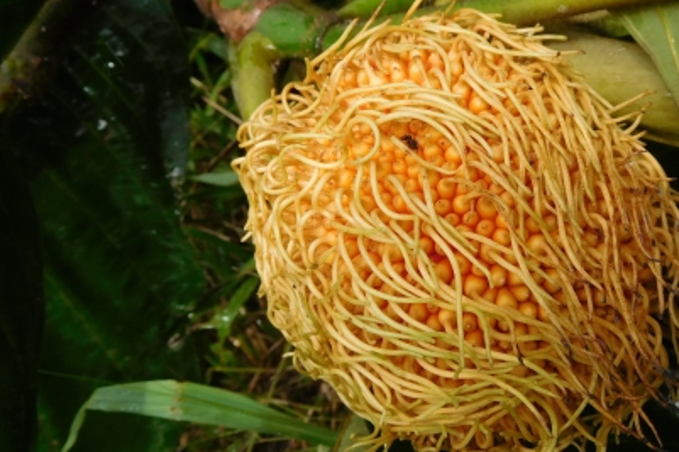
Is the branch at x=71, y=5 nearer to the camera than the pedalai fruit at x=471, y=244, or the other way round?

pedalai fruit

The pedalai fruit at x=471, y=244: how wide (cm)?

9.9

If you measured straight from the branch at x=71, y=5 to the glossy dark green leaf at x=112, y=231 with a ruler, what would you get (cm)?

6.3

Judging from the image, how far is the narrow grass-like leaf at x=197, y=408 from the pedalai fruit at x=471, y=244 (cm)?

10.4

